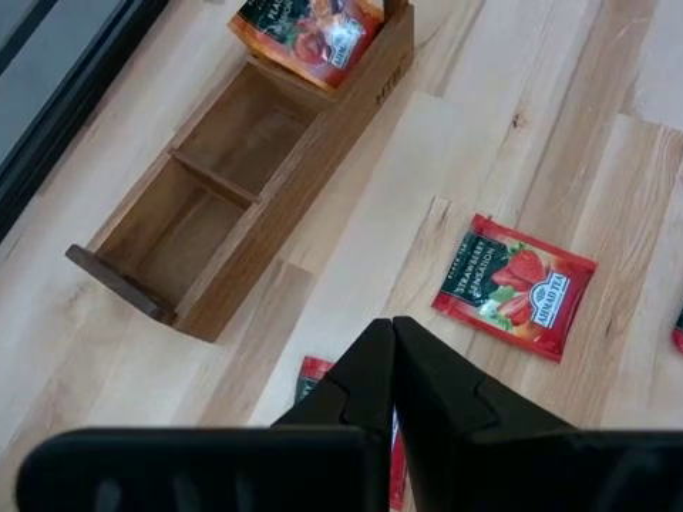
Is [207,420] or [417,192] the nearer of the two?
[207,420]

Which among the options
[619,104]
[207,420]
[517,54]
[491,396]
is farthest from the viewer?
[517,54]

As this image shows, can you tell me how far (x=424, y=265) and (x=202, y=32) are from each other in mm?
263

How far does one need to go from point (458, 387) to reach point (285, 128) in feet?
0.908

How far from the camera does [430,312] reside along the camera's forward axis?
272 millimetres

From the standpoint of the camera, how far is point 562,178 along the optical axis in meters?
0.286

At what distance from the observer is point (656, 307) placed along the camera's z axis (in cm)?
25.3

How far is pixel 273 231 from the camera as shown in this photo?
283 mm

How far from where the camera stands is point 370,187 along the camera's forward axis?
0.305 meters

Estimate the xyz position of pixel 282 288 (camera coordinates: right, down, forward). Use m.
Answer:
(-0.037, 0.020, 0.291)

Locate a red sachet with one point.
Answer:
(309,377)

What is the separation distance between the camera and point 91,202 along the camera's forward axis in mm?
335

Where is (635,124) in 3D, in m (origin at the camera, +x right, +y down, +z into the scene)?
(0.189, -0.085, 0.290)

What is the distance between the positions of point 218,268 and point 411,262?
0.376 ft

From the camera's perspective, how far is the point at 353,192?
30.5 centimetres

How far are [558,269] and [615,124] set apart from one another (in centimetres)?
11.0

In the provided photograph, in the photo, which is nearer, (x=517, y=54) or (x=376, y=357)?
(x=376, y=357)

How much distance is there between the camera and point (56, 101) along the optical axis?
0.350m
